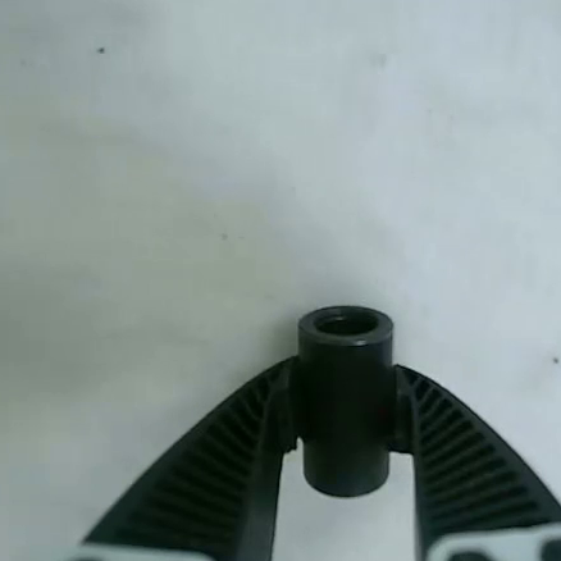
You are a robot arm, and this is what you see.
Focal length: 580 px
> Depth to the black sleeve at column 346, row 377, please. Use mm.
around 115 mm
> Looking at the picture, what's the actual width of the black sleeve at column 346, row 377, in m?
around 0.025 m
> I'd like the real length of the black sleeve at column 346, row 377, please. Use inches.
around 1.6 in
